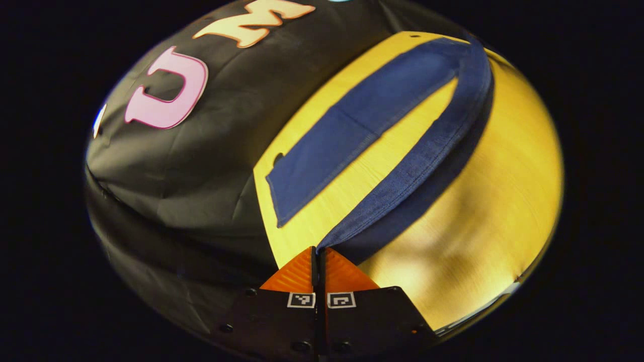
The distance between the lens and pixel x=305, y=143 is 43 cm.
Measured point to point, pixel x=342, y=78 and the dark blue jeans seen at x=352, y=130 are 32 cm apart.
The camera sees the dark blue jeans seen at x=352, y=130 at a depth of 32 cm.
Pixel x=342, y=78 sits 45 cm from the camera.
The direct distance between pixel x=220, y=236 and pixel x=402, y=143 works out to 83 cm.
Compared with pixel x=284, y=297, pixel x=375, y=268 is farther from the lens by 13 cm.
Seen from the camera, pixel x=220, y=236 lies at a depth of 64 cm.
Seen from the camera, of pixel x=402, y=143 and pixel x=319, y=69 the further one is pixel x=319, y=69.
